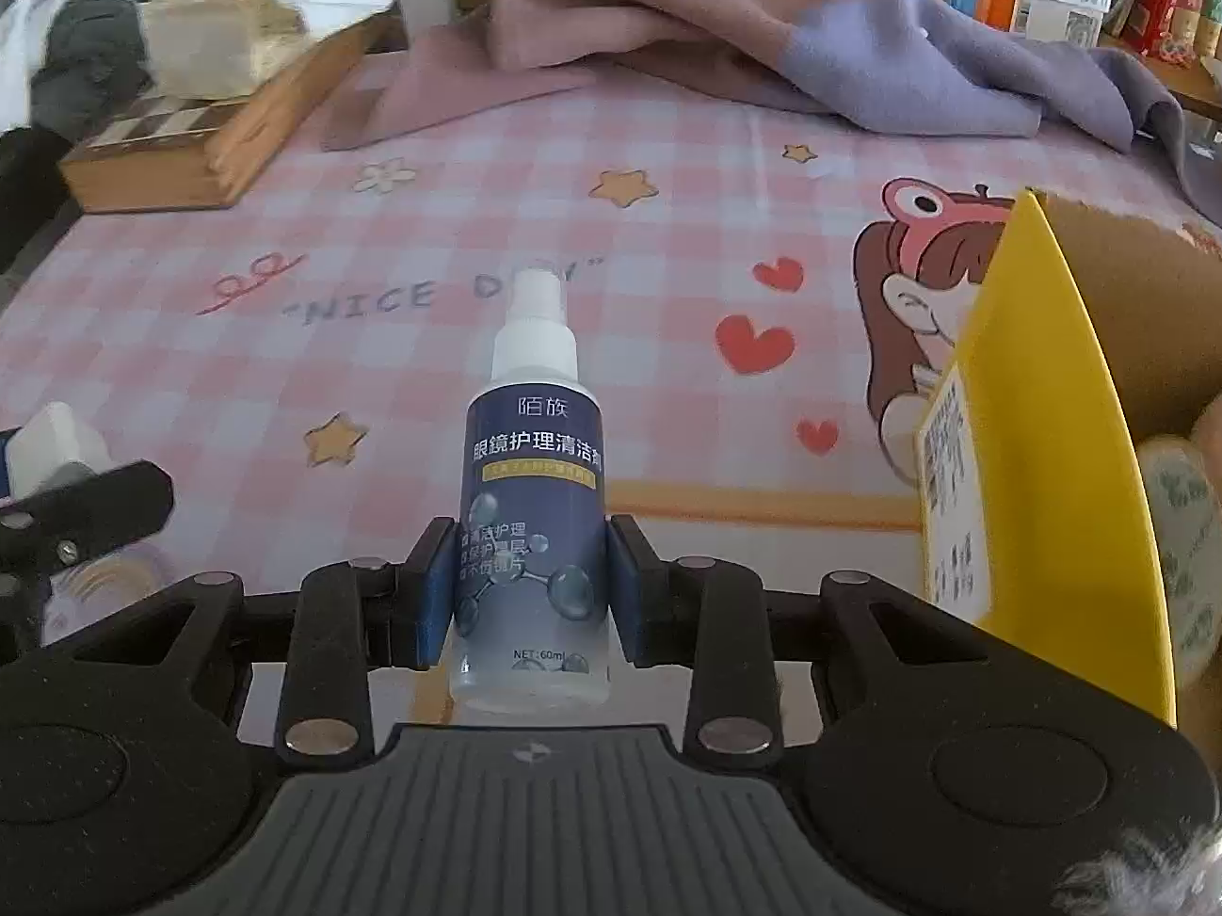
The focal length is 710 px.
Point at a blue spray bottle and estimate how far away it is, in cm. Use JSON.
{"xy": [532, 492], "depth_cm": 13.0}
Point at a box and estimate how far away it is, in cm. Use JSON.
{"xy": [1042, 416], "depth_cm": 14.2}
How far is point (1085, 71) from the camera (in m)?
0.344
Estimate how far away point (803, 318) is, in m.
0.293
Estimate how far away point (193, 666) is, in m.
0.063
